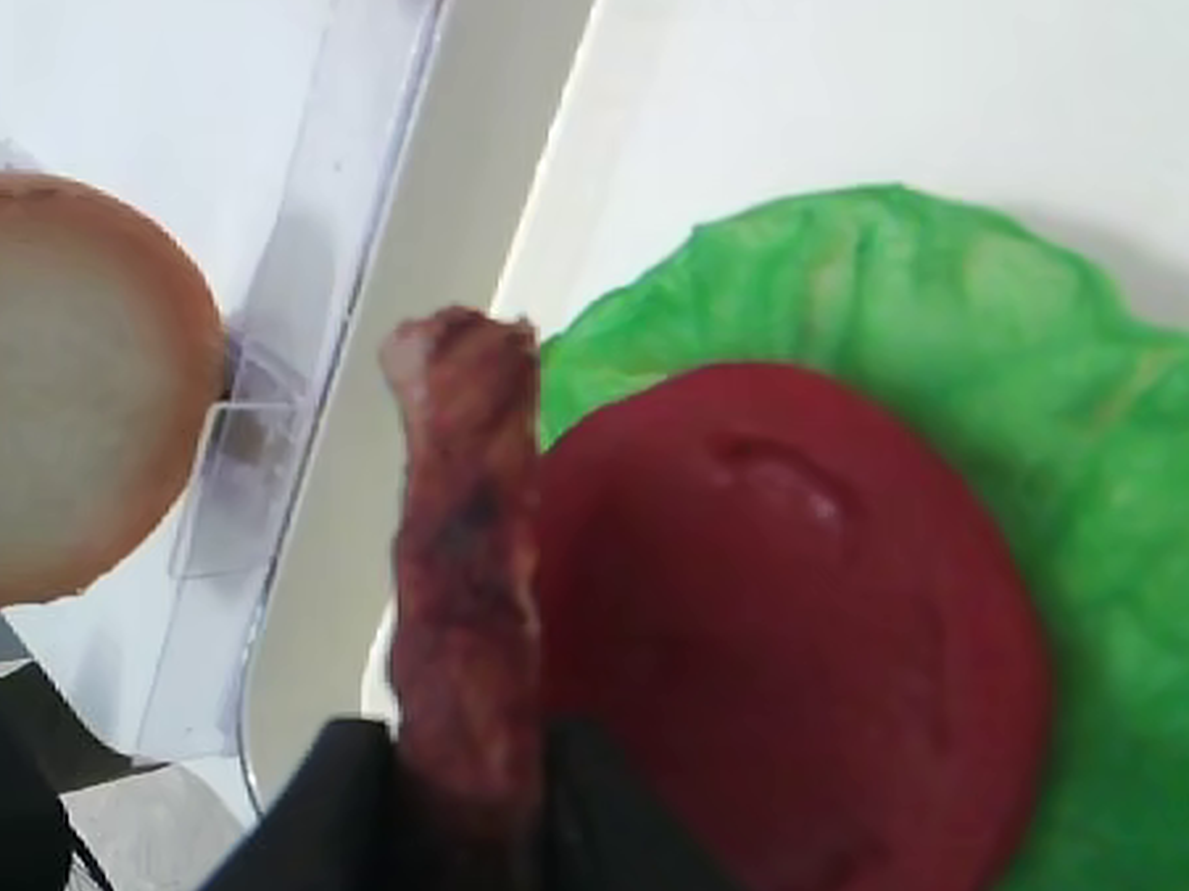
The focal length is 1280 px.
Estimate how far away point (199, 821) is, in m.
2.056
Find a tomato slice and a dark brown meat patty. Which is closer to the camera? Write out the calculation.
Tomato slice: pixel (797, 662), depth ~ 15.6 cm
Dark brown meat patty: pixel (465, 544), depth ~ 10.8 cm
Depths: 10.8 < 15.6
Closer to the camera: dark brown meat patty
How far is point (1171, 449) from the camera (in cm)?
13.3
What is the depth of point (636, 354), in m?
0.183
